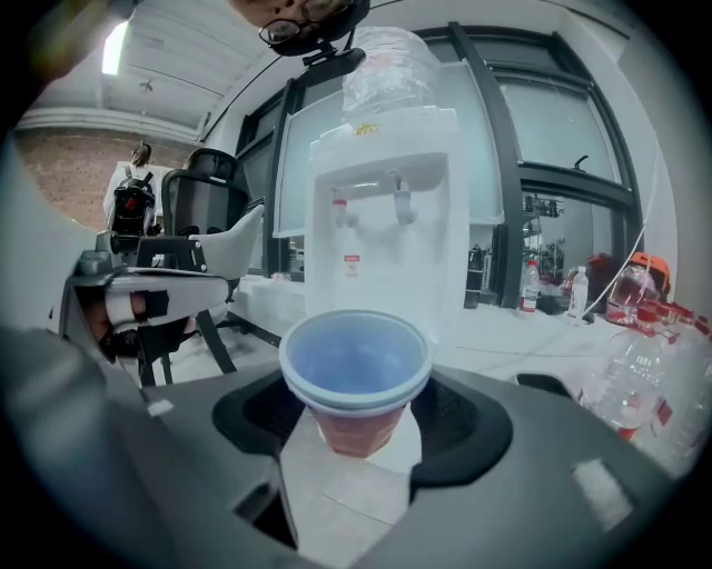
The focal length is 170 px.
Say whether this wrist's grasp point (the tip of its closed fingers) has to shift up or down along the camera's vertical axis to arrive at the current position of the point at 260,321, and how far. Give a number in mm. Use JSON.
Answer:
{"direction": "down", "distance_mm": 226}

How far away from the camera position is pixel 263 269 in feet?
4.501

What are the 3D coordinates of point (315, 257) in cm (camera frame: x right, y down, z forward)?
(-8.8, -4.9, 32.9)

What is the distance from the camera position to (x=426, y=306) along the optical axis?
264mm

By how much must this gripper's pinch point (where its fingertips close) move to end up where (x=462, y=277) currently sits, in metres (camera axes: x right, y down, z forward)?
(0.154, -0.059, 0.109)

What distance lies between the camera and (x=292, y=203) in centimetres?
124.9

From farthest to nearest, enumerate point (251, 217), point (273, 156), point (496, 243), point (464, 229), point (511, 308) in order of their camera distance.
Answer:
1. point (273, 156)
2. point (496, 243)
3. point (511, 308)
4. point (251, 217)
5. point (464, 229)

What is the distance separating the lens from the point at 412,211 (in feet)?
0.850

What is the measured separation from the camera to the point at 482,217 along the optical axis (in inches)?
27.51

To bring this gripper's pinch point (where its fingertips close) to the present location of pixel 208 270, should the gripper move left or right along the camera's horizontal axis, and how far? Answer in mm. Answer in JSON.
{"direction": "left", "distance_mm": 348}

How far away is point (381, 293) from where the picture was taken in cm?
30.0

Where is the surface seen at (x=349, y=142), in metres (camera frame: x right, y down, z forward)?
(-0.017, -0.255, 0.255)

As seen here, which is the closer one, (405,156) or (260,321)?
(405,156)

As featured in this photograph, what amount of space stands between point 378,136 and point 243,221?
1.465 ft

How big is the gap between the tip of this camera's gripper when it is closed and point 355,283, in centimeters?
22.2

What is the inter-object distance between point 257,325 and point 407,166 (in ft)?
4.123

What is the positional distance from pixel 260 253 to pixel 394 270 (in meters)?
1.802

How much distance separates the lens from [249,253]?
0.472m

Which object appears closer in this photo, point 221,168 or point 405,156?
point 405,156

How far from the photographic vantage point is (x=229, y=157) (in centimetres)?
63.3

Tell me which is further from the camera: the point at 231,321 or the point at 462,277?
the point at 231,321

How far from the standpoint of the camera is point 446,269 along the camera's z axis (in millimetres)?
231

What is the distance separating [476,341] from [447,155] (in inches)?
21.75

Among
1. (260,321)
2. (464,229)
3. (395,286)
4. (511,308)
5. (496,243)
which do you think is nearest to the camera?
(464,229)

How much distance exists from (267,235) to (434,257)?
1.421 m

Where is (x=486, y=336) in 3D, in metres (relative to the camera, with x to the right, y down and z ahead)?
(0.449, 0.193, 0.488)

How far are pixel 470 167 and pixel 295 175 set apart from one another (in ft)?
4.124
